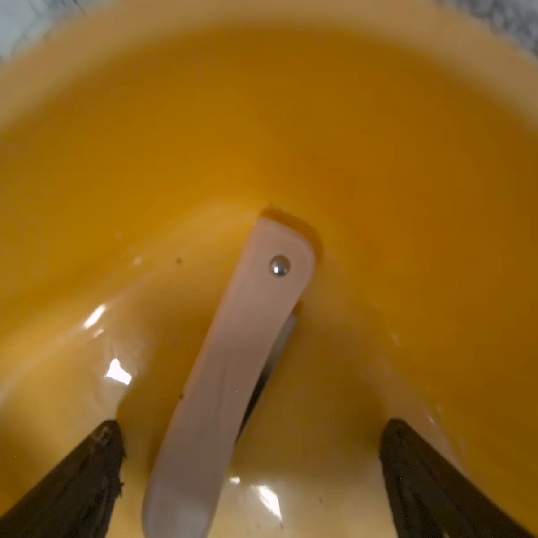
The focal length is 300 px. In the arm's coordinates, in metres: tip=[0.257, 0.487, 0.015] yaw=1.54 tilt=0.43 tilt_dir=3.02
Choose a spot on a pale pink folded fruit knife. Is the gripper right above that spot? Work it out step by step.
Pale pink folded fruit knife: pixel (232, 372)
Where the gripper would land: (246, 433)
Gap right in the image ≈ -0.004 m
Gap up in the image ≈ 0.021 m
Image right, in the arm's axes = (cos(yaw), sin(yaw)) = (cos(1.54), sin(1.54)) = (0.031, 1.000)
Image up, in the arm's axes = (-sin(yaw), cos(yaw)) = (-1.000, 0.031)
Move = gap right × image right + gap up × image up = -0.004 × (0.031, 1.000) + 0.021 × (-1.000, 0.031) = (-0.021, -0.003) m
Goal = tip + move = (0.257, 0.487) + (-0.021, -0.003) = (0.236, 0.484) m
Length of the move = √((-0.021)² + (-0.003)²) = 0.021 m
Lined up (within 0.02 m)? 0.021 ≥ 0.02, so no
